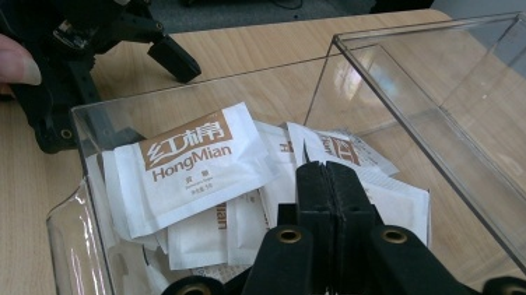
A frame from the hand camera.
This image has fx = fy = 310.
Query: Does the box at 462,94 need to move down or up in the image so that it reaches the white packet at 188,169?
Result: down
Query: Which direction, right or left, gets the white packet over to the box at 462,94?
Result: right
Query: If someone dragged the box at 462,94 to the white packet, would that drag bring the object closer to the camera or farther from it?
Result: closer
